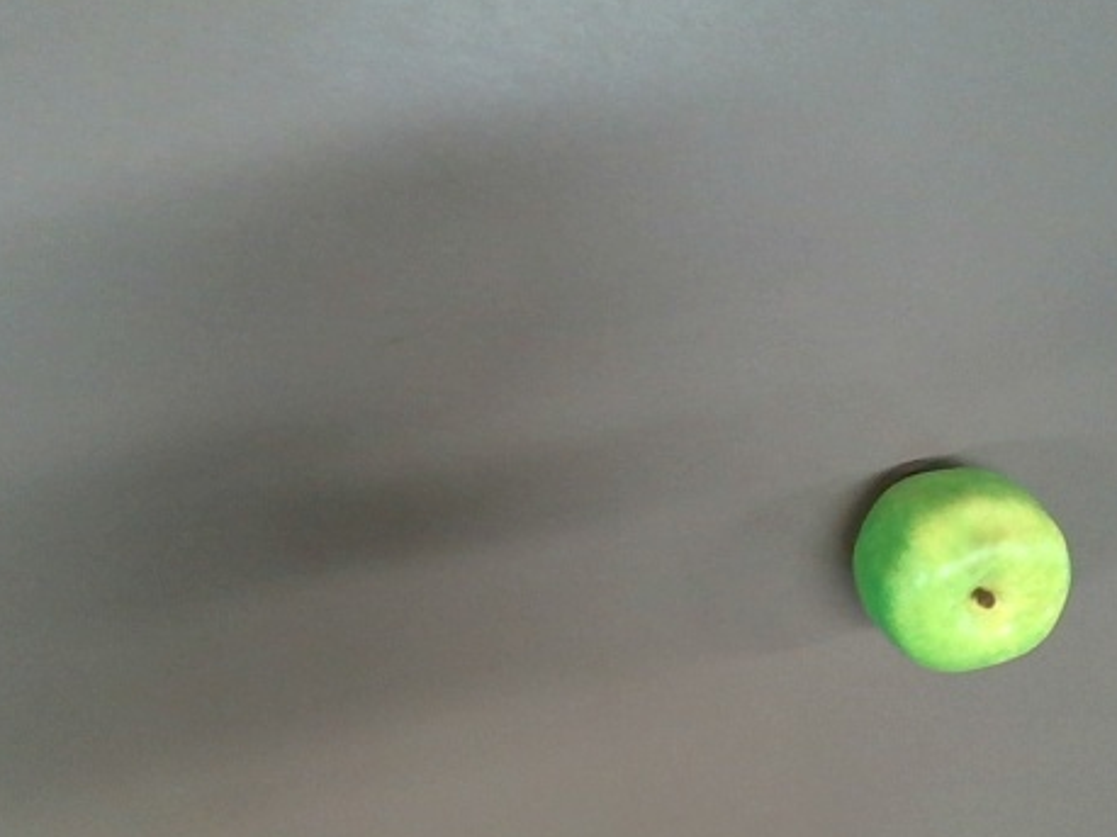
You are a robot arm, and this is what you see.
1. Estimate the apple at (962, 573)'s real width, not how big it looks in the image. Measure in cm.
around 8.3 centimeters
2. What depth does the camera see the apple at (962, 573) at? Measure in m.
around 0.357 meters
